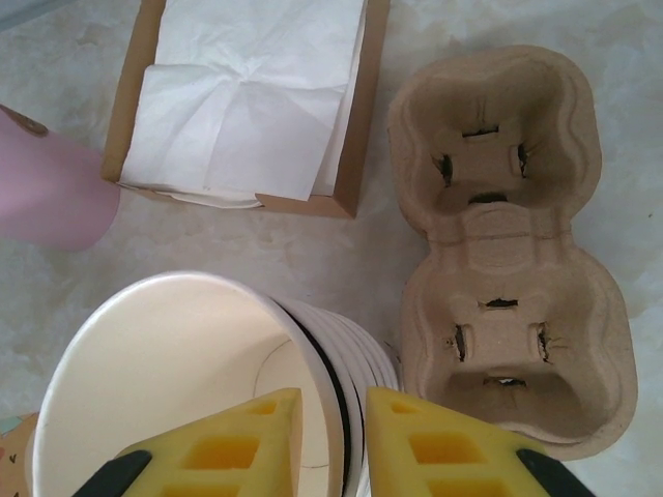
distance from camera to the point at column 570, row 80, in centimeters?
The point at column 570, row 80 sits about 21.4 cm away.
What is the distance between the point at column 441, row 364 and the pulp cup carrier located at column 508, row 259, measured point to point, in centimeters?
Straight line: 6.6 cm.
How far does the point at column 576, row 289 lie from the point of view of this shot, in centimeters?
Estimated at 20.4 cm.
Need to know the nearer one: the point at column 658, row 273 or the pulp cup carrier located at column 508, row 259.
The pulp cup carrier located at column 508, row 259 sits closer.
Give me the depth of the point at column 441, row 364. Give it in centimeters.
It's about 22.0 cm away.
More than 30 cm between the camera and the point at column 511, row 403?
no
